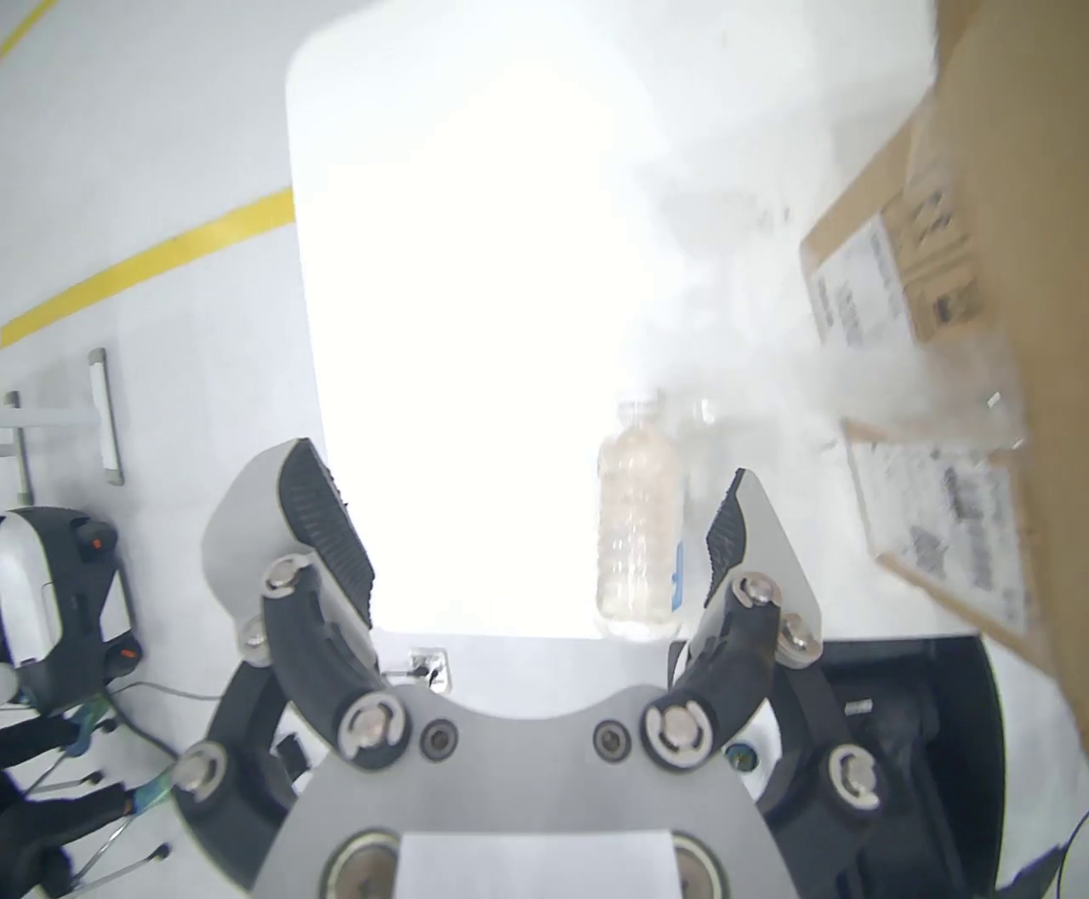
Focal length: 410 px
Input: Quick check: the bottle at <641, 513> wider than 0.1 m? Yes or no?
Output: no
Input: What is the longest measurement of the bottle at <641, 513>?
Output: Around 20.5 cm, longest side.
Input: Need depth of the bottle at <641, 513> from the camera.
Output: It's 32.5 cm away.
